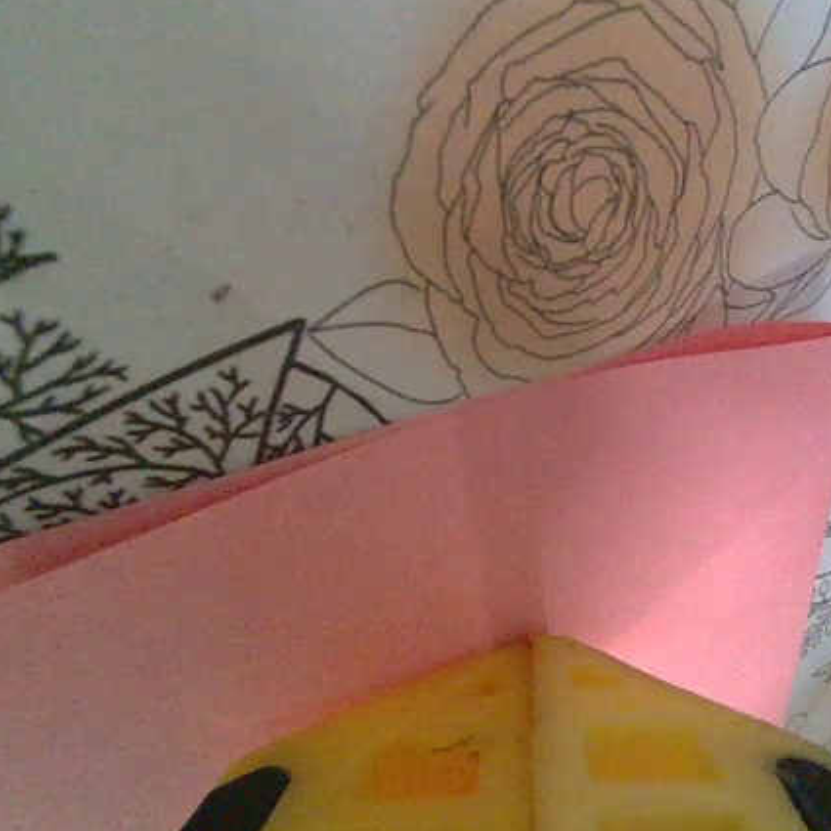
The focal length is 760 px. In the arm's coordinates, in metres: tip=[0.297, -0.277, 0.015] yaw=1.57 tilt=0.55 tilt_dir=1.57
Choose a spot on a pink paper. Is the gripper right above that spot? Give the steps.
Pink paper: at (634, 507)
Going straight down, the gripper lands at: (529, 676)
Offset right in the picture ≈ 0.013 m
Offset up in the picture ≈ 0.022 m
Picture right, in the arm's axes = (cos(yaw), sin(yaw)) = (cos(1.57), sin(1.57)) = (0.001, 1.000)
Picture up, in the arm's axes = (-sin(yaw), cos(yaw)) = (-1.000, 0.001)
Move = offset right · picture right + offset up · picture up = 0.013 · (0.001, 1.000) + 0.022 · (-1.000, 0.001) = (-0.022, 0.013) m
New position = tip + move = (0.297, -0.277) + (-0.022, 0.013) = (0.275, -0.264) m
Length of the move = √((-0.022)² + 0.013²) = 0.026 m
Lined up (within 0.02 m)? 0.026 ≥ 0.02, so no
